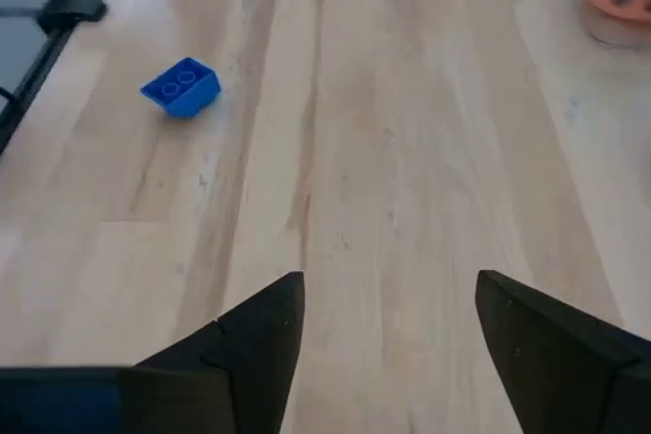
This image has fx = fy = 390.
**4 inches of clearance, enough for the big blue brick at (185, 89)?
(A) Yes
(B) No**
(A) Yes

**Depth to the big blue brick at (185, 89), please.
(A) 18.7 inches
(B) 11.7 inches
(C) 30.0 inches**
(B) 11.7 inches

